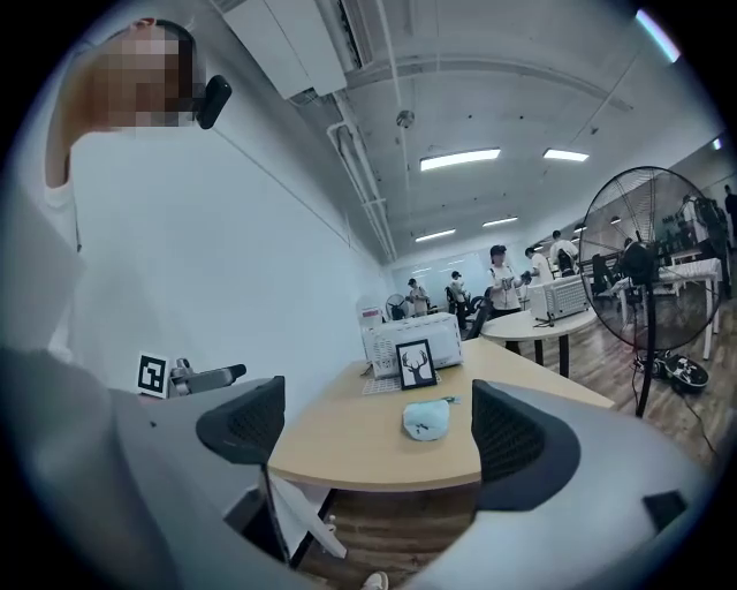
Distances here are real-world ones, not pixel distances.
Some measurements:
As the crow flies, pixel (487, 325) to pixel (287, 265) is 175.8 centimetres.
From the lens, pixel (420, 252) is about 542.4 centimetres away.
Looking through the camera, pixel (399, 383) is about 76.5 centimetres away.
